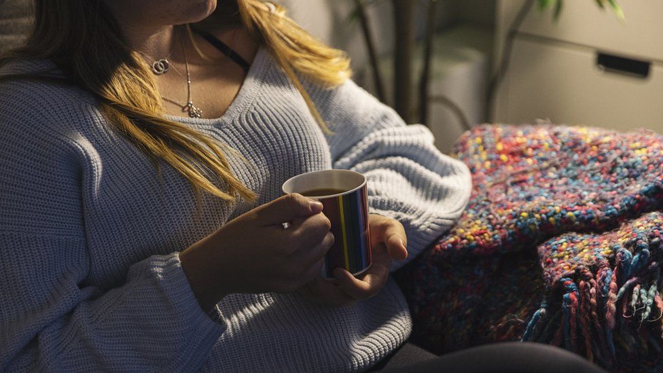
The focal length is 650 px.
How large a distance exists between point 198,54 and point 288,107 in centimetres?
16

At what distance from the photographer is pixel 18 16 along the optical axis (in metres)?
0.88

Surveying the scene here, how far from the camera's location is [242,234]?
69 centimetres

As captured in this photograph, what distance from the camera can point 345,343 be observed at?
80 centimetres

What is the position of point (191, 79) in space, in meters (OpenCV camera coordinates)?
(-0.19, -0.15, 0.89)

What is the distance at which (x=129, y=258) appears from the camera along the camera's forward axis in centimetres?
76

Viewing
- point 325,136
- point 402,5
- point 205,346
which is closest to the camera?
point 205,346

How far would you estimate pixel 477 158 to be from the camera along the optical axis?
3.37 feet

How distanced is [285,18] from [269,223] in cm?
47

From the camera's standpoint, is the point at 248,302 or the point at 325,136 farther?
the point at 325,136

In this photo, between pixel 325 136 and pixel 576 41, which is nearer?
pixel 325 136

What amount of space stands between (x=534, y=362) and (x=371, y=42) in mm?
1227

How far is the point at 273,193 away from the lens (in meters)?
0.86

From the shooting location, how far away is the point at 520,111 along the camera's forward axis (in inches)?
74.0

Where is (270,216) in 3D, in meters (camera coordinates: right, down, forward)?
(-0.06, 0.03, 0.68)

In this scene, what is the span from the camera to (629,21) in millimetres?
1541

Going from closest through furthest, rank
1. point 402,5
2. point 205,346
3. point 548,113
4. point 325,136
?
point 205,346, point 325,136, point 402,5, point 548,113

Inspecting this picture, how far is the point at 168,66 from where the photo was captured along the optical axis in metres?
0.88

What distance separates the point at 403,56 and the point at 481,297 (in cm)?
91

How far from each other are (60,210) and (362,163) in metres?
0.45

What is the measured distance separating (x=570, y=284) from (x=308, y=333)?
12.2 inches

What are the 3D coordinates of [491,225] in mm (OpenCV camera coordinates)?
(210, 51, 852)

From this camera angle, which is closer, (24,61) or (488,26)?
(24,61)
